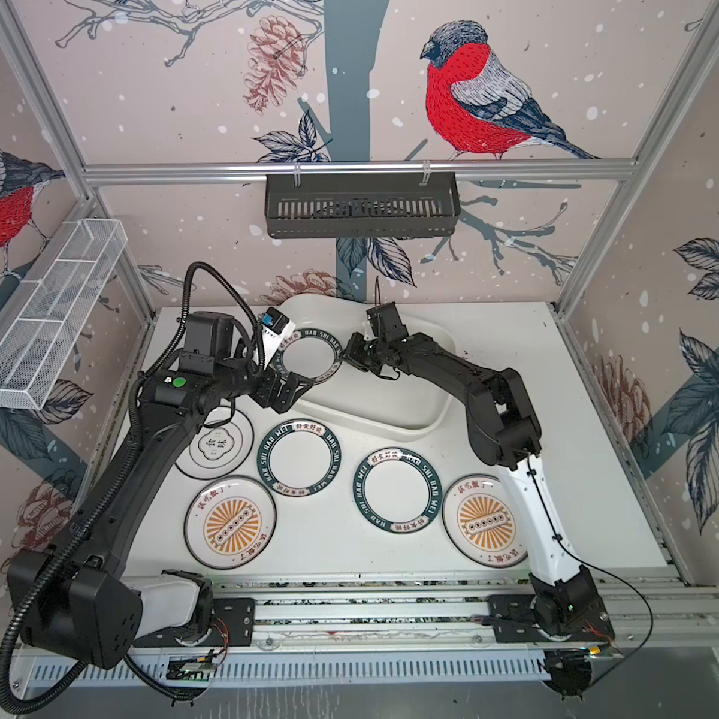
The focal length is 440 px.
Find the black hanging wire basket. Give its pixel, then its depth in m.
(322, 205), 1.080 m
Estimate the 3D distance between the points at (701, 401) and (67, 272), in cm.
122.7
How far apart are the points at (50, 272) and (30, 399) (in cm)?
28.1
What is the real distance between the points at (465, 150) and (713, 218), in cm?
46.3
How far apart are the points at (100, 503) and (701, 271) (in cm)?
99.3
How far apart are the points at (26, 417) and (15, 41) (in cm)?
65.6
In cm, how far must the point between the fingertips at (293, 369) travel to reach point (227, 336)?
18.9
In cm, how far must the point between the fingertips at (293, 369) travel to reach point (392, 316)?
24.3
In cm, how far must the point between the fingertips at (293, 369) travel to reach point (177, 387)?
26.5
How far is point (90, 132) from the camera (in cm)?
90.1
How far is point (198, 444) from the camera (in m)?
0.966
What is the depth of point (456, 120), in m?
0.898
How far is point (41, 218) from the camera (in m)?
0.854
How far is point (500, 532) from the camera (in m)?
0.841
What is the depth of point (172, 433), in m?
0.500
